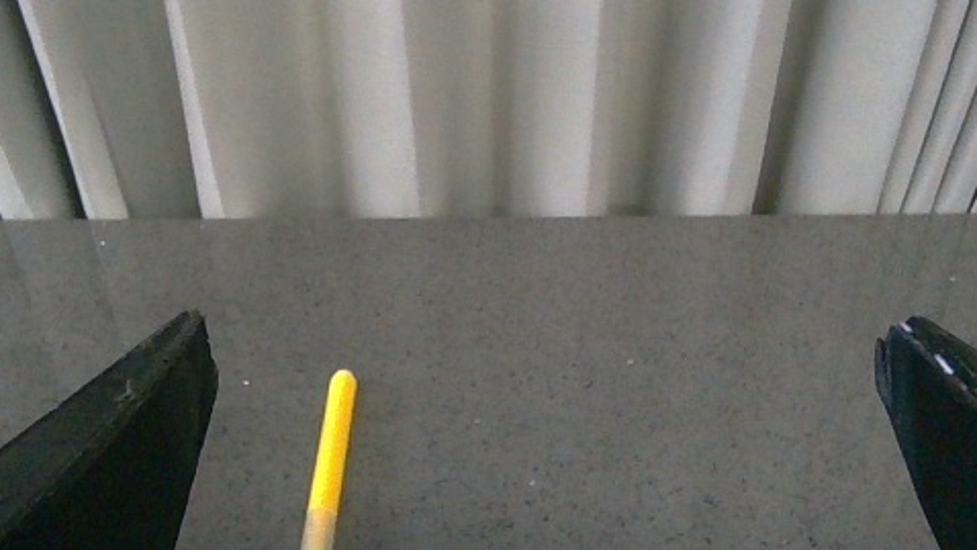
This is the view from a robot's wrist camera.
(1) If I want the fingers aimed exactly at the yellow marker at (332, 452), how do I shift them without going forward? No need to be exact. Don't use digits.
Solution: left eight centimetres and down twenty-nine centimetres
(2) Distance the end effector must still advance to draw level with the yellow marker at (332, 452)? No need to be exact. Don't use digits.
Solution: twenty-three centimetres
